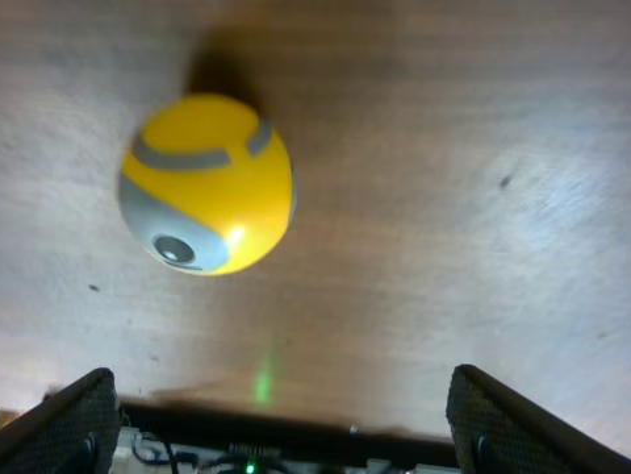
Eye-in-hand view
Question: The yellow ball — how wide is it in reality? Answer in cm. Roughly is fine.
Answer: 5

